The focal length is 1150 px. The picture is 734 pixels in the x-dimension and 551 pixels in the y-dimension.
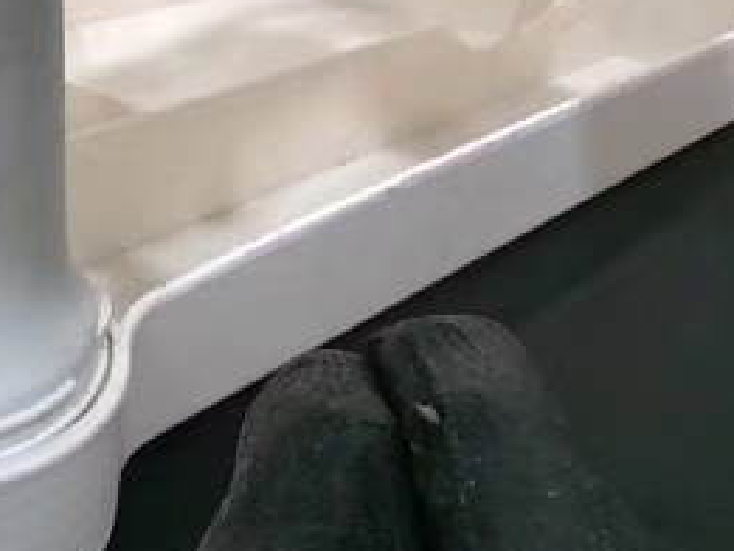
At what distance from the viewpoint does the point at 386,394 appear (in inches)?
3.21

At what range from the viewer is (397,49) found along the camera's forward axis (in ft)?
0.742

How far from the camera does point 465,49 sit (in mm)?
244

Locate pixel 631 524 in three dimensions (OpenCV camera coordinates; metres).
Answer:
(0.016, 0.015, 0.072)

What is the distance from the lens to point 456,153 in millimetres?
182

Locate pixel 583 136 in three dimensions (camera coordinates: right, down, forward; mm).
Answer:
(40, -26, 218)

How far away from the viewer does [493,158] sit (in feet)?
0.629

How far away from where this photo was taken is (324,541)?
0.067 meters

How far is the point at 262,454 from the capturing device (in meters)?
0.079

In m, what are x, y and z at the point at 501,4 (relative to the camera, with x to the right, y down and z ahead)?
(0.032, -0.065, 0.276)

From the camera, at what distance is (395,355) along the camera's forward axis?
8.7cm

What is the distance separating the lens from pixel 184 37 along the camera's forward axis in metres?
0.269
